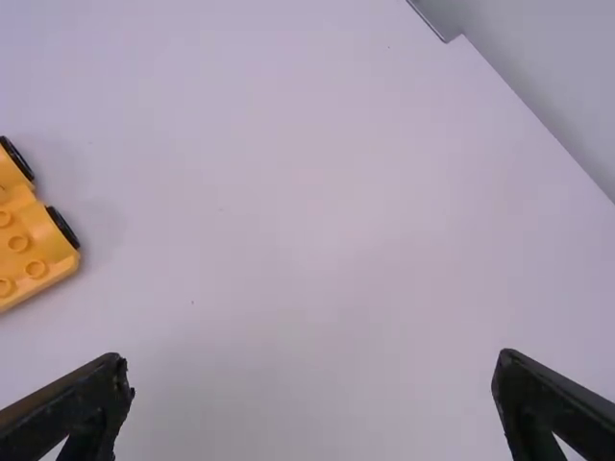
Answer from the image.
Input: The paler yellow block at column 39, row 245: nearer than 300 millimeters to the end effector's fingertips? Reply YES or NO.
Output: YES.
